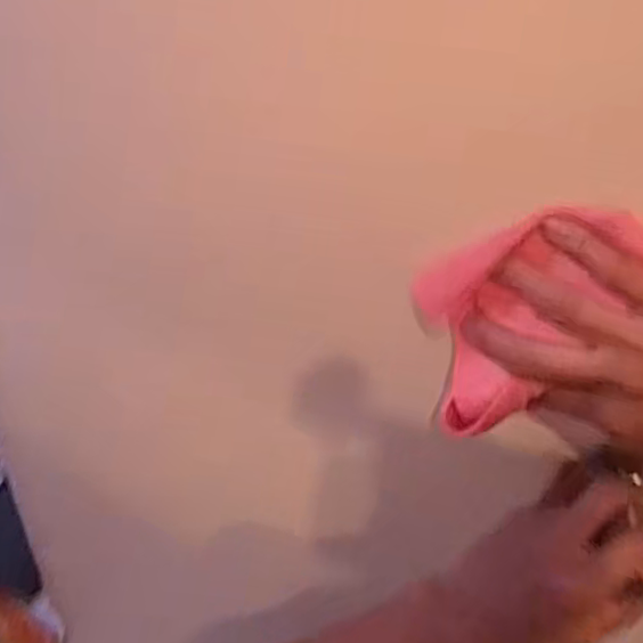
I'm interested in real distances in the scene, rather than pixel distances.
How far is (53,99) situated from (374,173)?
0.341 meters

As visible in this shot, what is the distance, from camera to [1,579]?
136.9 cm

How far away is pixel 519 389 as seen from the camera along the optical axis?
370 millimetres

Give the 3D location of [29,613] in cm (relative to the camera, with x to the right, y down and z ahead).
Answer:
(-54.3, 52.0, 139.5)

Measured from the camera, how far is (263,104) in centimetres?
72.6

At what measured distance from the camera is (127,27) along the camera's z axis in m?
0.630

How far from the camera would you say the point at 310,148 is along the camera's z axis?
75.6 cm

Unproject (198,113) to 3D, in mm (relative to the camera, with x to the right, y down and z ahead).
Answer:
(-132, -226, 718)

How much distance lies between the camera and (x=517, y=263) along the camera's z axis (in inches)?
14.09

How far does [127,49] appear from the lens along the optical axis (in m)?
0.642

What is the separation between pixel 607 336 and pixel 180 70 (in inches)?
20.46

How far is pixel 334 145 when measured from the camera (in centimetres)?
75.4

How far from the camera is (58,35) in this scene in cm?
59.3

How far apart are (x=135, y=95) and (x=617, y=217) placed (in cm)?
51.5

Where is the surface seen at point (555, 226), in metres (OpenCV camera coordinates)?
(0.113, -0.049, 0.339)
